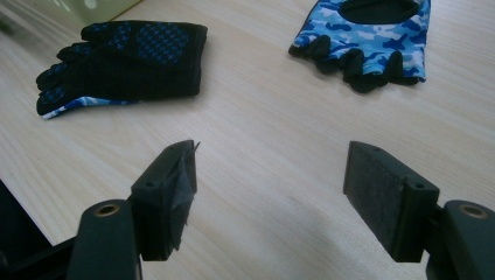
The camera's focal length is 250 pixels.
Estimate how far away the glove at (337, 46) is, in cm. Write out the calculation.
Physical size ≈ 9.0 cm
Endpoints: (291, 46), (424, 46)
Size in pixels = 424 − 291 = 133 px
Depth = focal length × physical size ÷ size in pixels = 250 × 9.0 ÷ 133 = 16.9 cm
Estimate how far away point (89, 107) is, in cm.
17.7
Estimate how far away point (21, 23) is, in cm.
23.3
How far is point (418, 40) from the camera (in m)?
0.174
